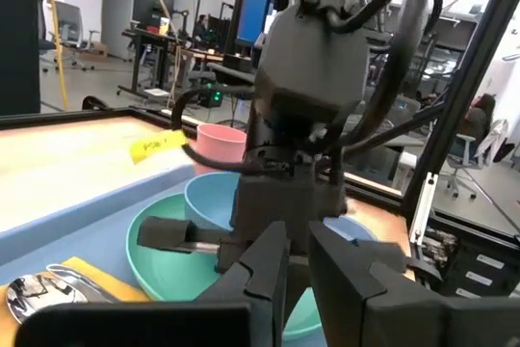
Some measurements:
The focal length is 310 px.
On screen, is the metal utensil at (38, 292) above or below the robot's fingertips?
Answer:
below
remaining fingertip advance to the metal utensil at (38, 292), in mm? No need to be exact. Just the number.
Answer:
106
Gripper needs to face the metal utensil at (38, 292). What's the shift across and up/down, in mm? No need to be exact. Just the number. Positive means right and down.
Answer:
(-194, 118)
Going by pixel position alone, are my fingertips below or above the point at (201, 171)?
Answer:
below
